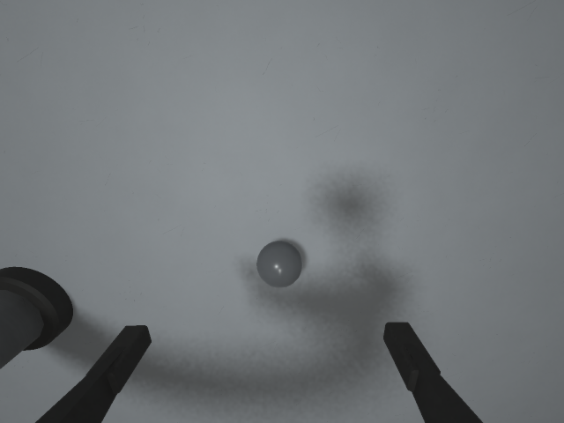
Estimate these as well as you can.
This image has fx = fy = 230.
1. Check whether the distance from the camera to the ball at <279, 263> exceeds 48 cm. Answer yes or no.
No
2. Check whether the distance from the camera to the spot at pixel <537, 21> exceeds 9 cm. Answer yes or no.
Yes
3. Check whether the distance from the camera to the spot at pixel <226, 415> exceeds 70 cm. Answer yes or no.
No
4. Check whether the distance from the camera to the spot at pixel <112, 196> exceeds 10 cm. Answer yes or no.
Yes
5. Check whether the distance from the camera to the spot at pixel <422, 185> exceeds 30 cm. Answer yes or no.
No
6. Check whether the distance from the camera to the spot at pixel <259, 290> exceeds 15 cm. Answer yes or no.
Yes
